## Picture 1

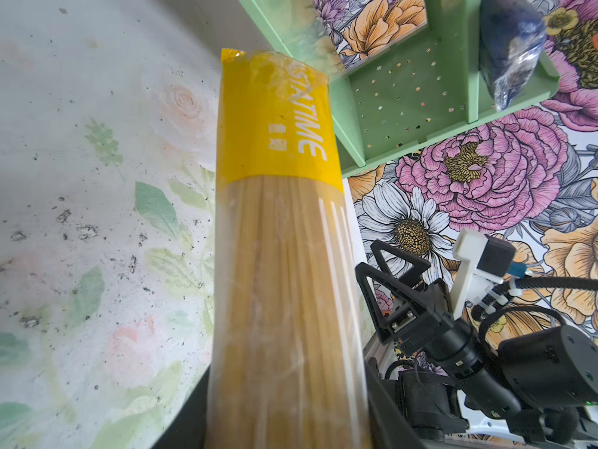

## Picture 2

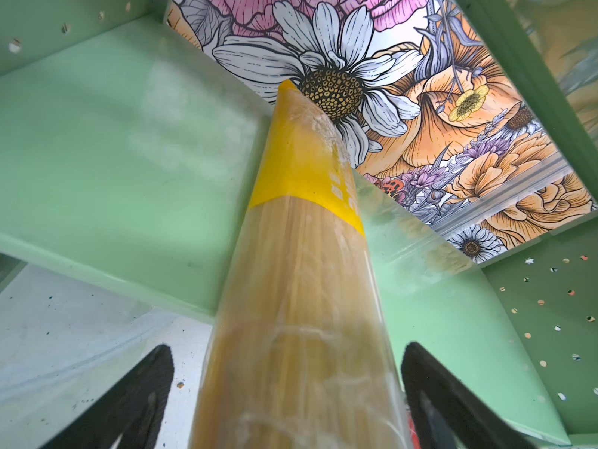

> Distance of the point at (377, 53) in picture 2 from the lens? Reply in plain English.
Roughly 34.7cm from the viewpoint.
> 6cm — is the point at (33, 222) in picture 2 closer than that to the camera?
nope
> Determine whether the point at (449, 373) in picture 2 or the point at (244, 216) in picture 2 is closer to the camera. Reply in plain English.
The point at (449, 373) in picture 2 sits closer.
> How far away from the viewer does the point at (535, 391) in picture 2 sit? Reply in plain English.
It's roughly 27.5cm from the lens.
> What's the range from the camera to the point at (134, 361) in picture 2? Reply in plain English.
The depth is 18.0cm.
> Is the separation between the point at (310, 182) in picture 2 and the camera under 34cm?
yep
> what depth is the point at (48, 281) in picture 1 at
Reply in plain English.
I'd say 14.8cm.
